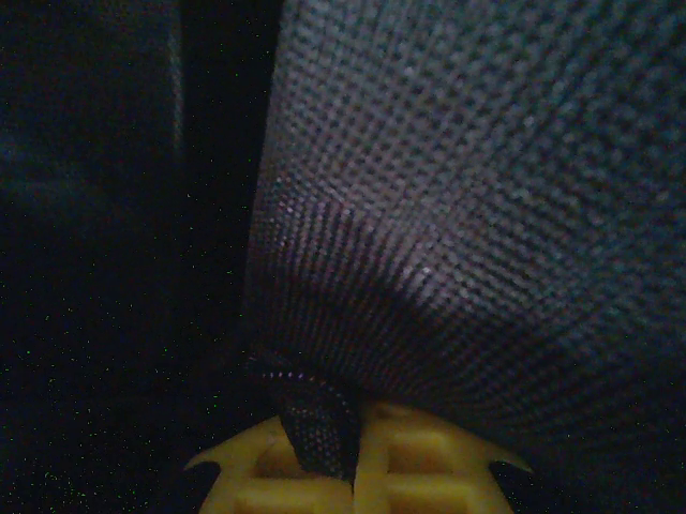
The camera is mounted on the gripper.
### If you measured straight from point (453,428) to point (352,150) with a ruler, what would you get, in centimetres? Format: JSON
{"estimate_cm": 5.0}

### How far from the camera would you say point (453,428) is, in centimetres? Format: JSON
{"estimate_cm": 7.2}

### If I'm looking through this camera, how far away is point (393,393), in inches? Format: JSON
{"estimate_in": 2.9}

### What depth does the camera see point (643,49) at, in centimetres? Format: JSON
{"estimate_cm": 3.7}

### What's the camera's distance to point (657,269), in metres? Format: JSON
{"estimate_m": 0.044}

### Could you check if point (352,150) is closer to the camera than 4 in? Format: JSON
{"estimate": true}

